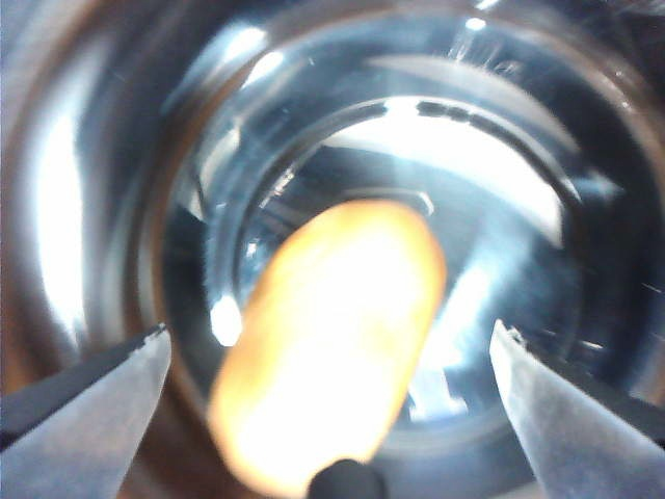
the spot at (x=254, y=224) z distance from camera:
19 centimetres
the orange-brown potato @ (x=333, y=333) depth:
12 centimetres
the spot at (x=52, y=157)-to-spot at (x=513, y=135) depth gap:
5 centimetres
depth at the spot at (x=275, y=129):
18 centimetres
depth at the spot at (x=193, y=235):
18 centimetres
